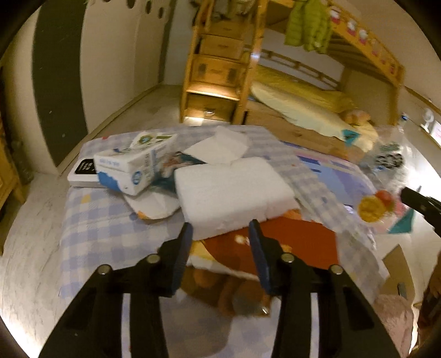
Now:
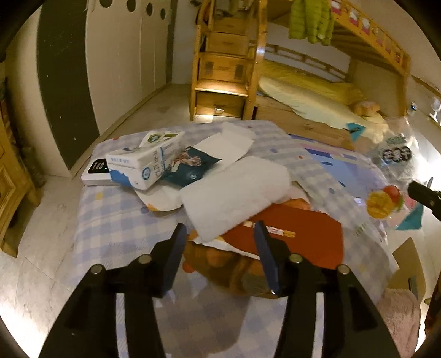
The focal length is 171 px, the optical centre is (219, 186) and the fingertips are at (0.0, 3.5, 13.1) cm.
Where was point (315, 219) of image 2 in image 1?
[309, 228]
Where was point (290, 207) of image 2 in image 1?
[284, 218]
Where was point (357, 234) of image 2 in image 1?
[350, 244]
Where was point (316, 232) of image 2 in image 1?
[312, 243]
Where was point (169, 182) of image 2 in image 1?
[159, 188]
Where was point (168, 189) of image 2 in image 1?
[159, 195]
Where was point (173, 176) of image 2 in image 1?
[164, 181]
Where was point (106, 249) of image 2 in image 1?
[94, 257]
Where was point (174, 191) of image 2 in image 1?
[165, 198]
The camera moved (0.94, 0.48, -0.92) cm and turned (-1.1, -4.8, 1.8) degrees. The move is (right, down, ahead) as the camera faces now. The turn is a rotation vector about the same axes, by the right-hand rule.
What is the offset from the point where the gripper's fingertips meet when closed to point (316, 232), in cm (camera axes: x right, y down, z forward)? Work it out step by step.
Match in image 1: (312, 243)
Lens distortion: large, but it mostly cancels out here
Without the rotation = (312, 243) rotated by (1.1, 4.8, -1.8) degrees = (333, 239)
Parallax in x = 333 − 316 = 17 px
Pixels from centre = 333 − 219 = 114 px
Depth = (focal length × move right − pixels from centre × move ahead) / parallax = (171 × 0.94 − 114 × (-0.92)) / 17 = (160.74 − (-104.88)) / 17 = 265.62 / 17 = 15.6 cm
Right of the camera ≈ 10.3 cm
Down from the camera ≈ 4.9 cm
From the fingertips = (right, down, depth) − fingertips = (10.3, 4.9, 15.6) − (0.0, 3.5, 13.1) = (10.3, 1.4, 2.5) cm
Between the fingers? no
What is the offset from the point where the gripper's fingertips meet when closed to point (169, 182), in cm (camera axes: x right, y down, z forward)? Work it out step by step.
Match in image 1: (159, 188)
Lens distortion: small
Without the rotation = (159, 188) rotated by (1.1, 4.8, -1.8) degrees = (175, 186)
Parallax in x = 175 − 169 = 6 px, too small to triangulate
Depth ≈ 21.2 cm
Right of the camera ≈ -6.5 cm
Down from the camera ≈ -0.5 cm
From the fingertips = (right, down, depth) − fingertips = (-6.5, -0.5, 21.2) − (0.0, 3.5, 13.1) = (-6.5, -4.0, 8.1) cm
Between the fingers? no
